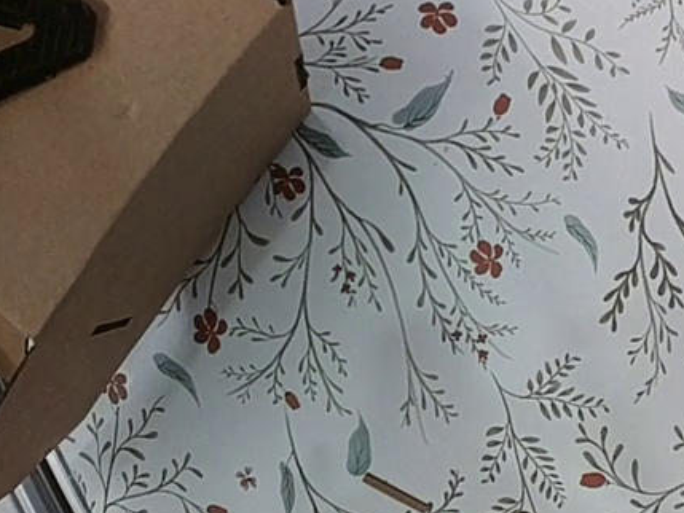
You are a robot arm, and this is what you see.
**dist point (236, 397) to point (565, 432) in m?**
0.140 meters

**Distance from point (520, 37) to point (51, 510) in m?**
0.343 meters

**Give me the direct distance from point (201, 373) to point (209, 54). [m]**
0.151 meters

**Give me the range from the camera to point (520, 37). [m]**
0.206 meters

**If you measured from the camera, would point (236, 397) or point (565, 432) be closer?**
Point (565, 432)

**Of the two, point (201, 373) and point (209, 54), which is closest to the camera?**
Point (209, 54)

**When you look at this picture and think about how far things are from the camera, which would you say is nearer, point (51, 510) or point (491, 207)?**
Point (491, 207)

